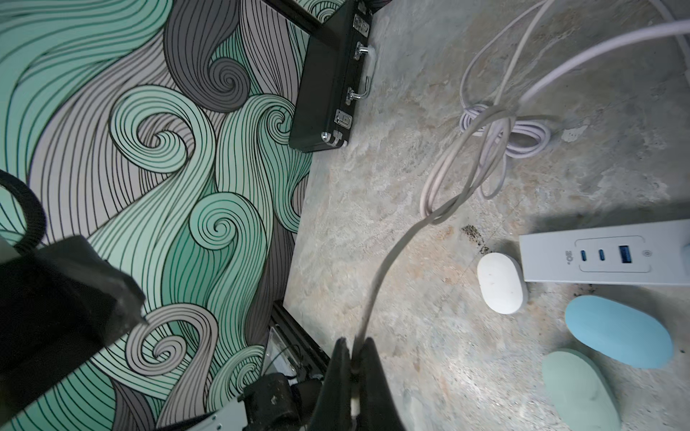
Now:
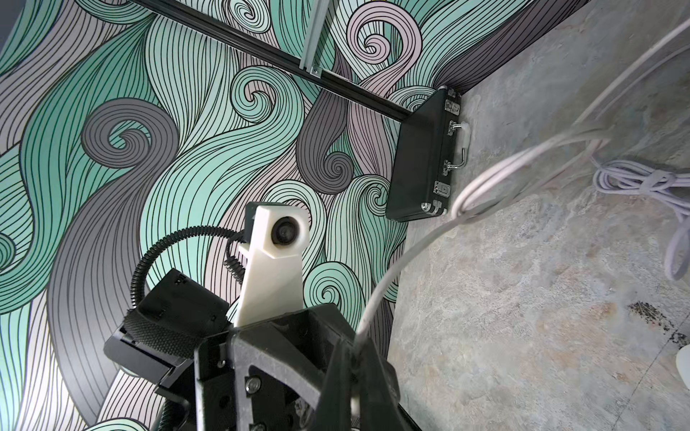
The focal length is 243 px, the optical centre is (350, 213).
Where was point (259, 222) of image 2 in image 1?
moved
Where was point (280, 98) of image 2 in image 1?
out of view
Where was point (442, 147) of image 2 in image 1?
[347, 72]
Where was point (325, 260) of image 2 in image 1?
[216, 189]
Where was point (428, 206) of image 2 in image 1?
[328, 136]
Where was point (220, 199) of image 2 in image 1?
[37, 97]
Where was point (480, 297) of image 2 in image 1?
[365, 226]
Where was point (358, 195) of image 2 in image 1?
[257, 118]
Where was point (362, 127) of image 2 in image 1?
[260, 30]
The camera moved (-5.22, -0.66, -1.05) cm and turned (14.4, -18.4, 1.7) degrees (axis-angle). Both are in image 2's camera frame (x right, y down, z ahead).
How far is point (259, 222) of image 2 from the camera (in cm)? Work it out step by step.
In image 1: it moved, so can't triangulate
Estimated depth ≈ 16.3 cm
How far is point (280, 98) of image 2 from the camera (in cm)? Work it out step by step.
In image 1: out of view, so can't triangulate
Estimated depth ≈ 65.7 cm
